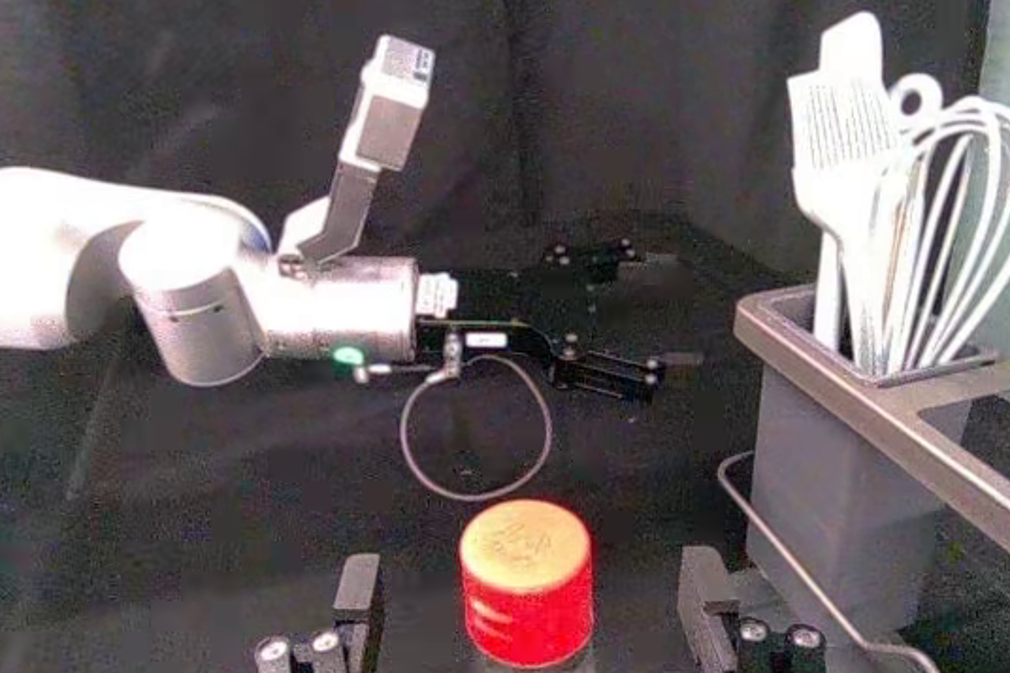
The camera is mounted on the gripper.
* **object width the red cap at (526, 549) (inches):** 1.1
